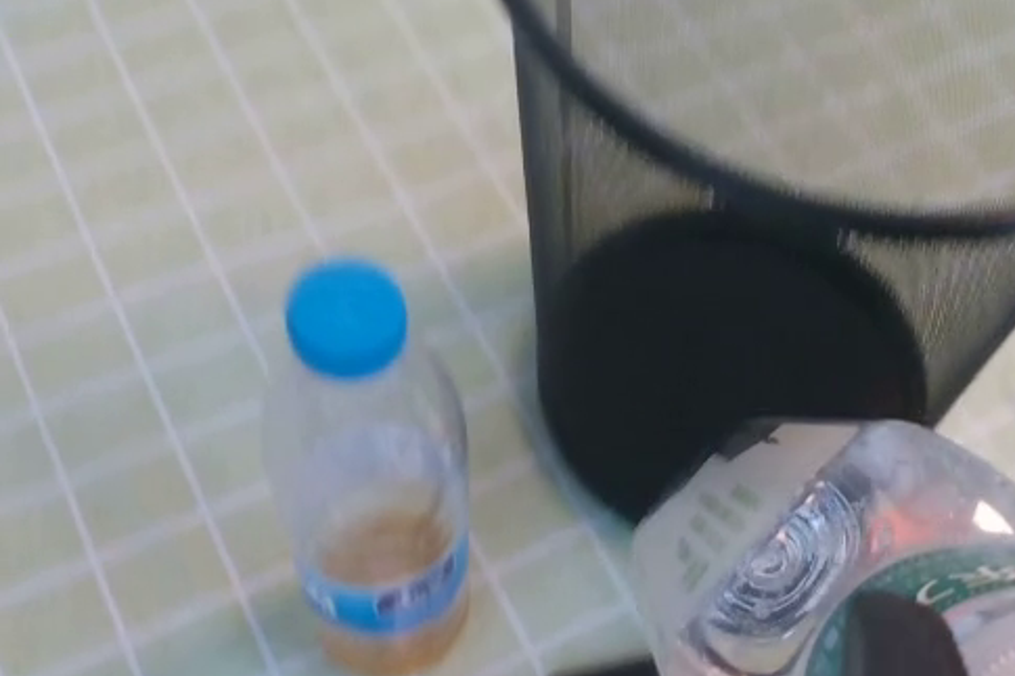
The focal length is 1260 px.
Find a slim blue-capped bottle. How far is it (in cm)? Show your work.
Location: (367, 474)
Edge pixels: (269, 472), (467, 462)
Size in pixels = sqrt((467 - 269)^2 + (472 - 462)^2) = 198 px
Actual size: about 6.2 cm
Depth = focal length * actual size / size in pixels = 1260 * 6.2 / 198 = 39.5 cm
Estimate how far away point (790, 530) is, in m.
0.18
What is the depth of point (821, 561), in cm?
17.4
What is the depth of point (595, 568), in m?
0.56
